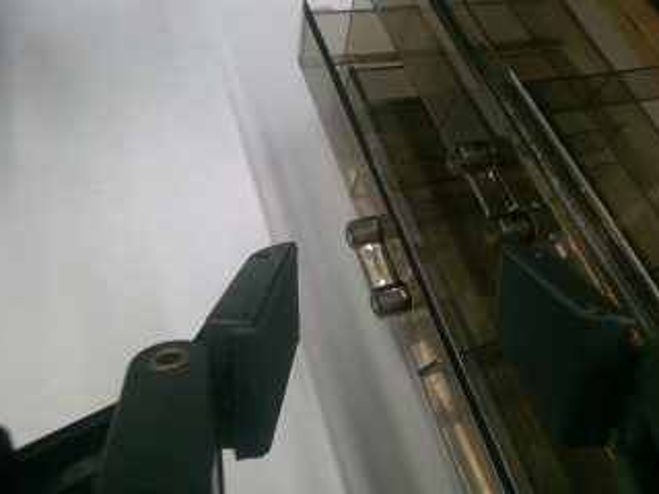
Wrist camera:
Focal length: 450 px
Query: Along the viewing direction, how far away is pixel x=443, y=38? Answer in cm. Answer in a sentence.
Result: The depth of pixel x=443, y=38 is 13.0 cm.
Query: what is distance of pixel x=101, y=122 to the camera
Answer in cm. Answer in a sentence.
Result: Pixel x=101, y=122 is at a depth of 22.3 cm.
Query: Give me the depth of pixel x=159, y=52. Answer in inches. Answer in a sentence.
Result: Pixel x=159, y=52 appears at a camera distance of 9.8 in.
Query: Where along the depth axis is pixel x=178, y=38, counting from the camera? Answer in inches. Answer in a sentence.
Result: Along the camera's viewing axis, pixel x=178, y=38 is 10.1 in out.
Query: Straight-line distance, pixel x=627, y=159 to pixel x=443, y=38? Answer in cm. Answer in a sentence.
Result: The segment joining pixel x=627, y=159 and pixel x=443, y=38 has a length of 9.3 cm.
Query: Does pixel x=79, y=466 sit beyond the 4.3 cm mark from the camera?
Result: yep
